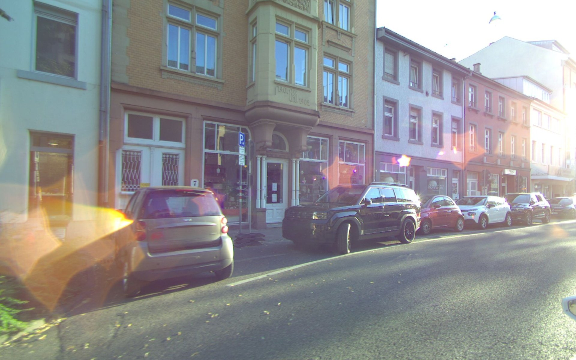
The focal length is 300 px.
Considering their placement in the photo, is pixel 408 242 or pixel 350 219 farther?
pixel 408 242

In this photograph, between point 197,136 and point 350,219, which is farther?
point 197,136

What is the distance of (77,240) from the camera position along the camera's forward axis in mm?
8411

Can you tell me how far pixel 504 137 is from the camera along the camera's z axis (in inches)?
977

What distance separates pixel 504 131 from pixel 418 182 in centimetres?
1272

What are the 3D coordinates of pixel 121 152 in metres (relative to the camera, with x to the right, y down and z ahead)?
(-5.37, -0.90, 9.40)

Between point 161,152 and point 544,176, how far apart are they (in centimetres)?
3435

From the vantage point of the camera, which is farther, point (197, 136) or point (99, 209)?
point (197, 136)

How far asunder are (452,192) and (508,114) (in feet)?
38.1

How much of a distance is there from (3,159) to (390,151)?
15666 millimetres

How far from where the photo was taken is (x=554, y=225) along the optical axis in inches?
534

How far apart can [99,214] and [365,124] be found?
40.0 ft

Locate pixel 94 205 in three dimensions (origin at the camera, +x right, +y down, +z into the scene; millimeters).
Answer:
(-5793, 654, 8733)

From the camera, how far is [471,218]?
1300 centimetres

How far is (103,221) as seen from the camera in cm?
868

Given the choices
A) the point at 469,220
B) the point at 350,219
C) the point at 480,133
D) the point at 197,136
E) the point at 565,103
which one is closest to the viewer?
the point at 350,219

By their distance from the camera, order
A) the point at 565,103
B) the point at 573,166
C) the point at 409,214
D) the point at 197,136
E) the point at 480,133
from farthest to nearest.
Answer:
the point at 573,166
the point at 565,103
the point at 480,133
the point at 197,136
the point at 409,214

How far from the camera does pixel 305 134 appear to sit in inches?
523

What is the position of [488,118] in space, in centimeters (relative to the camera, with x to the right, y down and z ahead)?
(1566, -487, 2328)

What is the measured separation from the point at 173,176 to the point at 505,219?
1567cm

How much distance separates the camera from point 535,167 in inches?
1124

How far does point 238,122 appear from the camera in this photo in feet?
37.4

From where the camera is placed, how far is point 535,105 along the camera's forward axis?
28.6m
